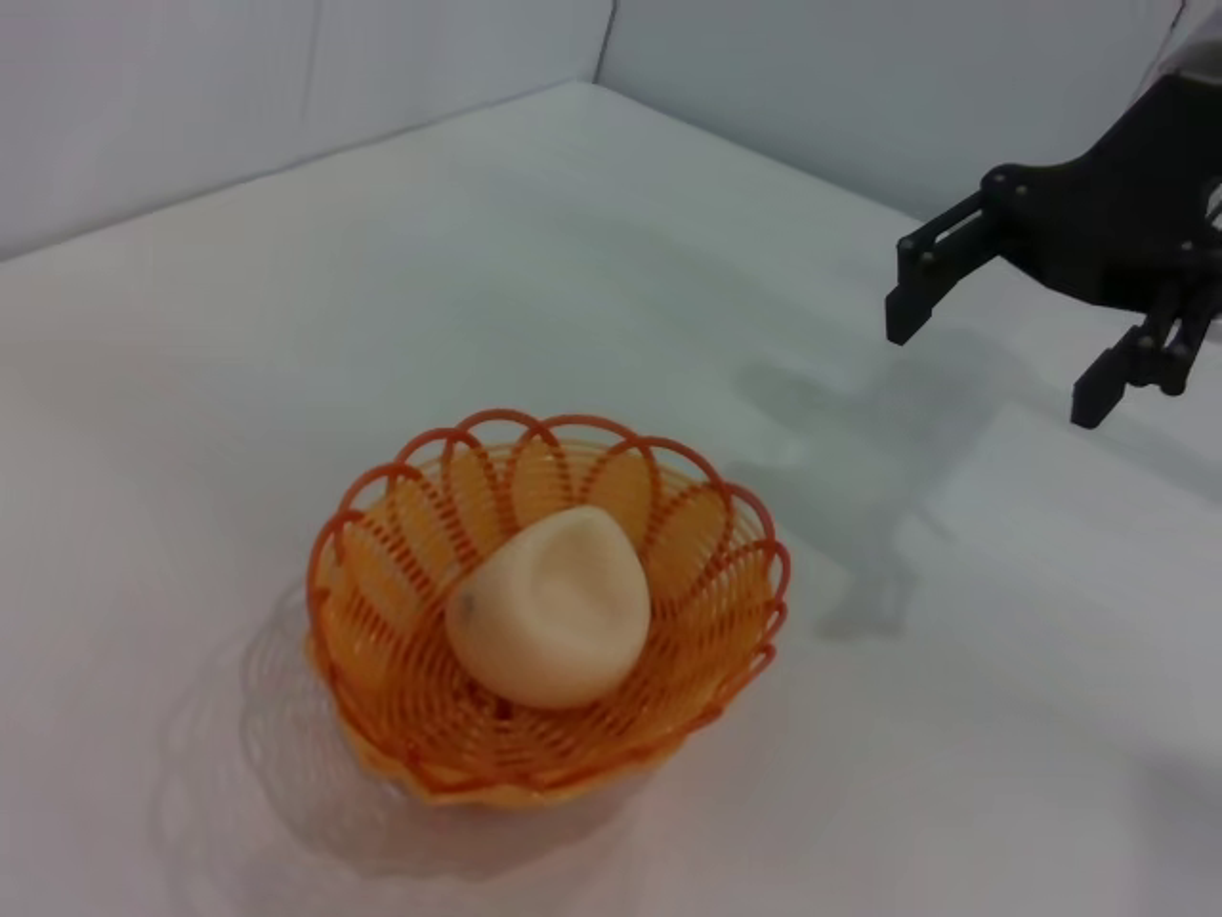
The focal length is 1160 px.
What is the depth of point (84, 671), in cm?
32.6
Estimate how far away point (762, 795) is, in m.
0.359
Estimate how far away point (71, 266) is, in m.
0.490
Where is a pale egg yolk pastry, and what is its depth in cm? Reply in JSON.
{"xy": [548, 608], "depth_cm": 33.5}
